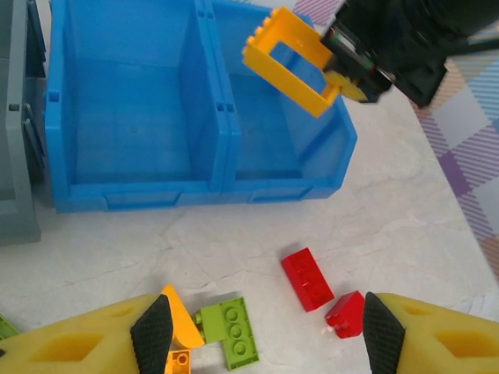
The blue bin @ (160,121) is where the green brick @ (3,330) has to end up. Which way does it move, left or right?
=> Right.
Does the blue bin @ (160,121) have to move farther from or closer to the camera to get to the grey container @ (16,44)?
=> Closer.
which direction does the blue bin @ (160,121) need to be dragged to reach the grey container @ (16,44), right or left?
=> Left.
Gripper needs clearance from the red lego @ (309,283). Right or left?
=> Left.
